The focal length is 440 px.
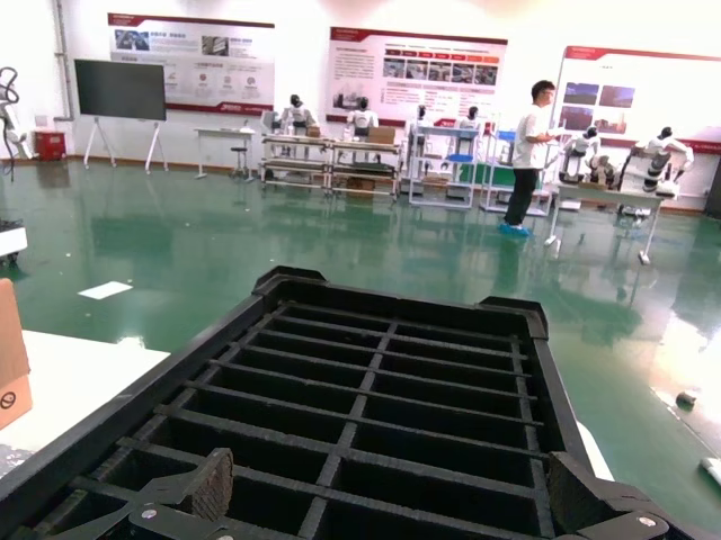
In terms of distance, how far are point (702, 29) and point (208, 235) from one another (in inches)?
251.11

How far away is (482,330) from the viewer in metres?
0.523

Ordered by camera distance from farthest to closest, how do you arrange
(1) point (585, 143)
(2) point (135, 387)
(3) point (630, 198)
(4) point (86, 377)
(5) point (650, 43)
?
1. (5) point (650, 43)
2. (1) point (585, 143)
3. (3) point (630, 198)
4. (4) point (86, 377)
5. (2) point (135, 387)

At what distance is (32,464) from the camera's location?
0.825 ft

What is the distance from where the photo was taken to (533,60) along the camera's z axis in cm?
579.9

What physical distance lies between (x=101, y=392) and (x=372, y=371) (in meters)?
0.380

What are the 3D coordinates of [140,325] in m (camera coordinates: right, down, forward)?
(-1.150, 0.273, 2.268)

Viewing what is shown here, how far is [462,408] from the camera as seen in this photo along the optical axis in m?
0.370

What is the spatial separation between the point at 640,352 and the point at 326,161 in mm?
4907

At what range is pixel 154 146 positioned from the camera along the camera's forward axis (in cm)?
677.1

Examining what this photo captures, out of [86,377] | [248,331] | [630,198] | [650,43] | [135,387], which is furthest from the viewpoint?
[650,43]

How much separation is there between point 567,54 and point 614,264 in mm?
3212

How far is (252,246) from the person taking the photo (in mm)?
3697

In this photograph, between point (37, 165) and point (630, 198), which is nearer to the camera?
point (630, 198)

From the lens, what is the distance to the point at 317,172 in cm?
641.4

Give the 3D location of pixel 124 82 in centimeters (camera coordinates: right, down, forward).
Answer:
(-338.9, -270.9, 621.2)

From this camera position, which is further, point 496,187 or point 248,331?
point 496,187

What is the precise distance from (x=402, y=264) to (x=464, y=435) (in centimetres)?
324.7

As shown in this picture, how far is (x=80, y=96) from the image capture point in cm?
624.7

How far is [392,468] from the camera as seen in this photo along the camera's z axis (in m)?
0.301

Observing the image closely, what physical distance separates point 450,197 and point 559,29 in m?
2.539

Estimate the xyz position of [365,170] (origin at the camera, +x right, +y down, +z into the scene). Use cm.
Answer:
(3.8, -146.8, 632.2)

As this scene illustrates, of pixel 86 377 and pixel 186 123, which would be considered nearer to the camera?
pixel 86 377
